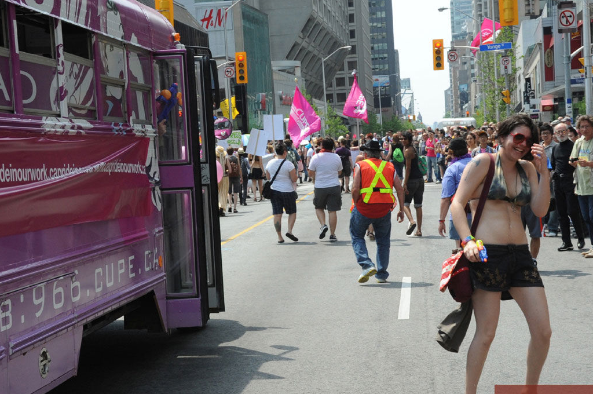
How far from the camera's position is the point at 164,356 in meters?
7.60

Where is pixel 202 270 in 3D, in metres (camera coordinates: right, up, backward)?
(-0.83, -0.65, -7.53)

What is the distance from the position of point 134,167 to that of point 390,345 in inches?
107

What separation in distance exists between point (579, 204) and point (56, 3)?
9223 mm

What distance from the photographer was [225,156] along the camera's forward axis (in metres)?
24.9

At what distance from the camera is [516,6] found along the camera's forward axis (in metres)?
21.7

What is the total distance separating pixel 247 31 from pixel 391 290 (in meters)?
69.6

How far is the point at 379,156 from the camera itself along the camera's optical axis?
1127 centimetres

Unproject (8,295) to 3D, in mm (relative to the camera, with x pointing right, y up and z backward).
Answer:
(-1511, -516, -4510)

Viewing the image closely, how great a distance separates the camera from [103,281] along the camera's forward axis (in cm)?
588

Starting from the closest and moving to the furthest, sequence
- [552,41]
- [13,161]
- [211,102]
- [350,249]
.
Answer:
[13,161], [211,102], [350,249], [552,41]

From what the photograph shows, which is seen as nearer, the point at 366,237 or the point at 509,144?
the point at 509,144

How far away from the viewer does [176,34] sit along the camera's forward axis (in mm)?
7699

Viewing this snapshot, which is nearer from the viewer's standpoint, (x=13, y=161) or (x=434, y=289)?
(x=13, y=161)

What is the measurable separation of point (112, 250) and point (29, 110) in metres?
1.41

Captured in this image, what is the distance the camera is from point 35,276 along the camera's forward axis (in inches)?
189

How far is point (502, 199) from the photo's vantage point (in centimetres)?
514

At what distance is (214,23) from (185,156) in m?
69.6

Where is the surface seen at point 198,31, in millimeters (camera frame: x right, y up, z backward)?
(-6780, 11492, -59502)

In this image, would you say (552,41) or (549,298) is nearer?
(549,298)

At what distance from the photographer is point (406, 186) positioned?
1625cm

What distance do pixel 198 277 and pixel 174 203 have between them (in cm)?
68

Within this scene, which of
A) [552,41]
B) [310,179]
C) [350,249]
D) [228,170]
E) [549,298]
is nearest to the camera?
[549,298]
